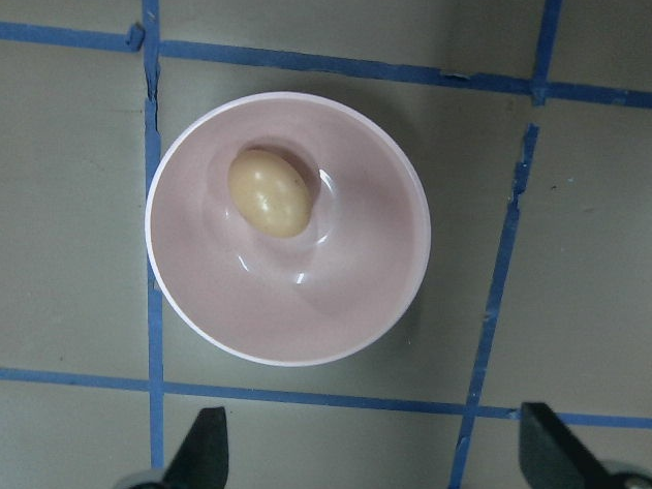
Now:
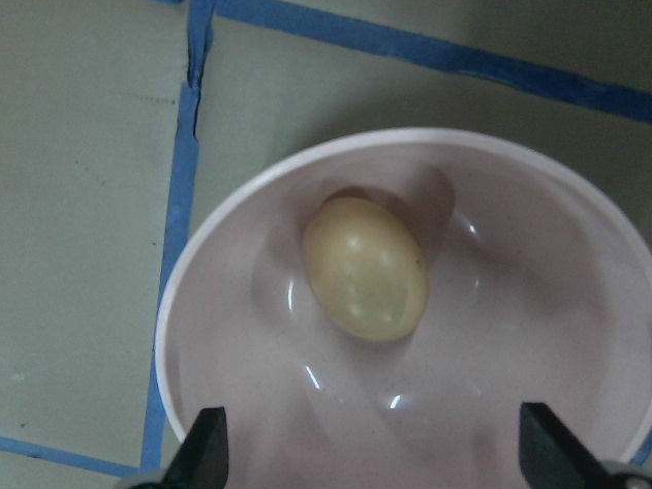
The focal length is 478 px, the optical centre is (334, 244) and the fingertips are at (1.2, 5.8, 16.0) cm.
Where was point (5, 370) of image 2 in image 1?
[46, 316]
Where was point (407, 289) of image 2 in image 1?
[296, 201]
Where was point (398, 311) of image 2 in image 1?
[293, 217]
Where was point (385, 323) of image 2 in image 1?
[287, 226]
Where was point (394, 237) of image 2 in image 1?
[282, 169]
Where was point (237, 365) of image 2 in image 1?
[200, 267]
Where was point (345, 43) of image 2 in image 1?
[239, 62]
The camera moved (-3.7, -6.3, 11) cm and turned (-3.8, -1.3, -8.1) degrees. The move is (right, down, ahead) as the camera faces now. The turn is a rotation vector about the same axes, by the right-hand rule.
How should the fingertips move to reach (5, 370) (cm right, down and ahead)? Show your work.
Match in image 1: (46, 316)
Lens distortion: small
Without the rotation = (46, 316) rotated by (3.8, 1.3, 8.1) degrees = (57, 244)
Parallax in y = 244 - 370 = -126 px
Pixels from centre = 244 - 244 = 0 px
Depth = (focal length * move down - pixels from centre * move ahead) / parallax = (478 * (-6.3) - 0 * 11) / (-126) = (-3011.4 - 0) / (-126) = -3011.4 / (-126) = 23.9 cm
Right of the camera = (x - centre x) * depth / focal length = (5 - 334) * 23.9 / 478 = -16.4 cm
Down from the camera = (y - centre y) * depth / focal length = (370 - 244) * 23.9 / 478 = 6.3 cm
From the fingertips = (right, down, depth) - fingertips = (-16.4, 6.3, 23.9) - (1.2, 5.8, 16.0) = (-17.6, 0.5, 7.9) cm
Would the fingertips close on that exact spot? no
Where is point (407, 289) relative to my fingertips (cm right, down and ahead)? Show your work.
Match in image 1: (296, 201)
Lens distortion: small
Without the rotation = (296, 201) rotated by (3.8, 1.3, 8.1) degrees = (315, 165)
Parallax in y = 165 - 289 = -124 px
Pixels from centre = 165 - 244 = -79 px
Depth = (focal length * move down - pixels from centre * move ahead) / parallax = (478 * (-6.3) - (-79) * 11) / (-124) = (-3011.4 - (-869)) / (-124) = -2142.4 / (-124) = 17.3 cm
Right of the camera = (x - centre x) * depth / focal length = (407 - 334) * 17.3 / 478 = 2.6 cm
Down from the camera = (y - centre y) * depth / focal length = (289 - 244) * 17.3 / 478 = 1.6 cm
From the fingertips = (right, down, depth) - fingertips = (2.6, 1.6, 17.3) - (1.2, 5.8, 16.0) = (1.4, -4.2, 1.3) cm
Would the fingertips close on that exact spot? no
